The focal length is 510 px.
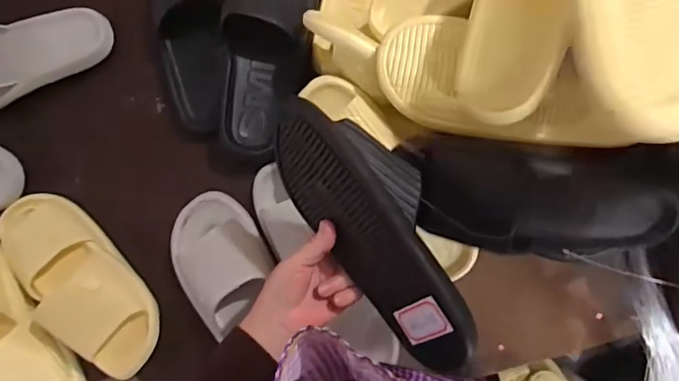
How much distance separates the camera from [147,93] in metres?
0.680

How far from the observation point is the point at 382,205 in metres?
0.425

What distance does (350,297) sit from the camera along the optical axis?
1.581ft

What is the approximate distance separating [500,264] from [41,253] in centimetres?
56.5

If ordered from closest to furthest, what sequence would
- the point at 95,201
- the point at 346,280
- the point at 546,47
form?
the point at 546,47
the point at 346,280
the point at 95,201

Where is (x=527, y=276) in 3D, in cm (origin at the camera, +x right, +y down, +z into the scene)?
(22.3, 10.3, 61.0)

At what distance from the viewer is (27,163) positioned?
0.652 m

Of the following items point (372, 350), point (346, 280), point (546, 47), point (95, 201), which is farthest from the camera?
point (95, 201)

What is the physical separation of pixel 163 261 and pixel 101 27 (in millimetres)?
327

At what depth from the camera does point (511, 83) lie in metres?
0.461

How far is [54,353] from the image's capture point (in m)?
0.586

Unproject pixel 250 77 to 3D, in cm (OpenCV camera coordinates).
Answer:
(-11.1, -14.1, 63.6)

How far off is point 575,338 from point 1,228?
726 millimetres

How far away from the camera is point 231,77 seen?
0.626 m

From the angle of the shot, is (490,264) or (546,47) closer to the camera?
(546,47)

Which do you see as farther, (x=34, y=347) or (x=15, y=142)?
(x=15, y=142)

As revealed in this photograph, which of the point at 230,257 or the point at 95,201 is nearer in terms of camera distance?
the point at 230,257

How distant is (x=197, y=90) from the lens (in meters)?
0.658

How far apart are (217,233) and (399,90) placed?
267 millimetres

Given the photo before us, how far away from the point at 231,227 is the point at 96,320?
19.4 cm

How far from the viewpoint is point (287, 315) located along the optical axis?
1.551 ft

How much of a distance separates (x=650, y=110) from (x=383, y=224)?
20.2cm

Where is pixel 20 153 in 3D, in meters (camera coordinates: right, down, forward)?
(-0.421, -0.048, 0.652)
